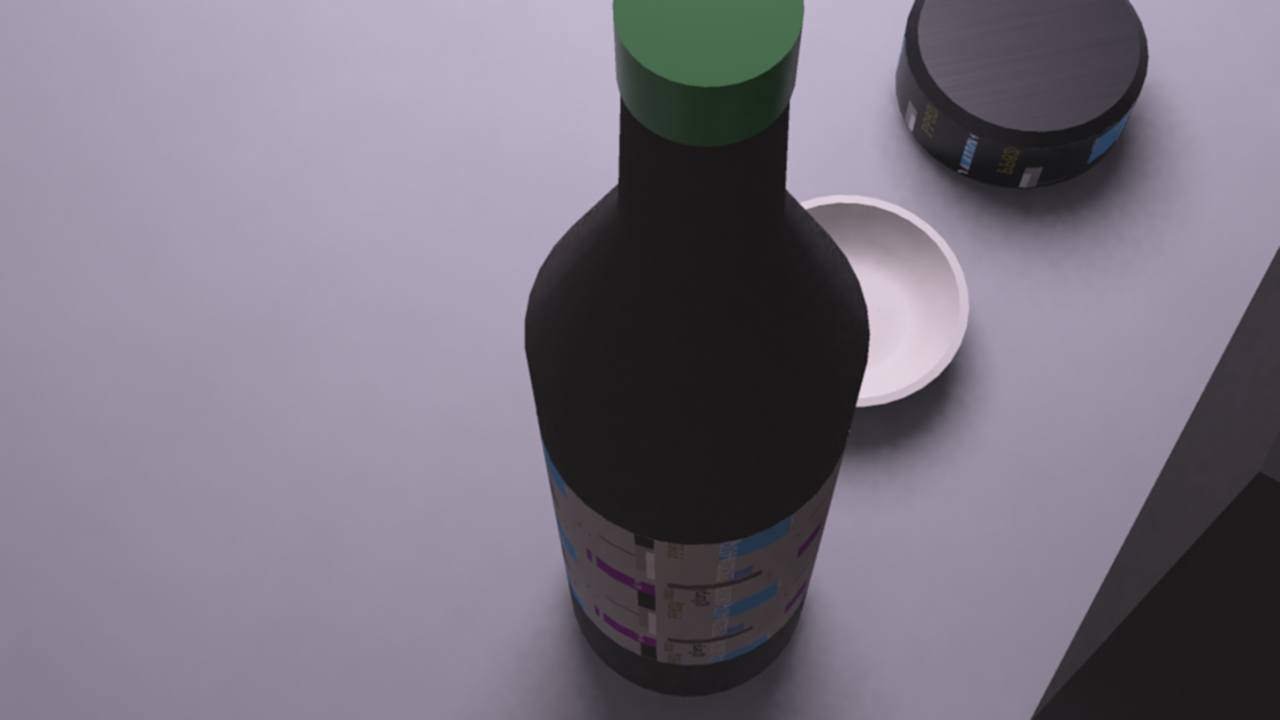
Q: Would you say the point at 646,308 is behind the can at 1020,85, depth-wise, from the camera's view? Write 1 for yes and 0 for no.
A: 0
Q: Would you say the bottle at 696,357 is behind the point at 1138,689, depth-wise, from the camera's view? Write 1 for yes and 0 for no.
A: 0
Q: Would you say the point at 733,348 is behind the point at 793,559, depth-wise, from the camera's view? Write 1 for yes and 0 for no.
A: 0
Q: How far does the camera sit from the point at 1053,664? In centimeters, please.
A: 51.7
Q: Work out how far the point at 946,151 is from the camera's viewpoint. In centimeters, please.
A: 58.1
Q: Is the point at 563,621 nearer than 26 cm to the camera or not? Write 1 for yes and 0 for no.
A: 0
